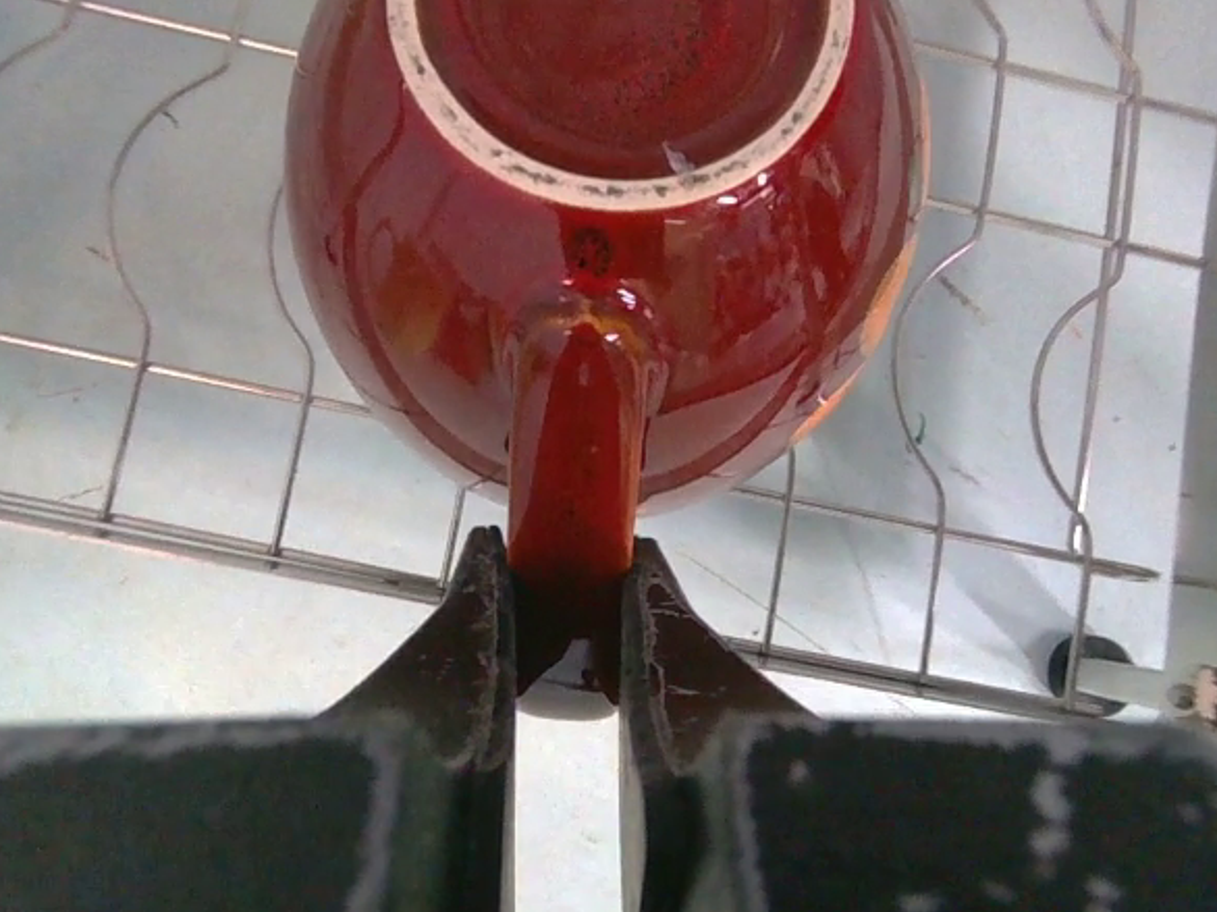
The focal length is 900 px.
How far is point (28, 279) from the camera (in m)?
0.246
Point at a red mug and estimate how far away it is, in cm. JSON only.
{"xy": [607, 131], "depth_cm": 11.6}
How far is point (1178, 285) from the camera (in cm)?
28.0
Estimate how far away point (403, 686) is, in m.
0.082
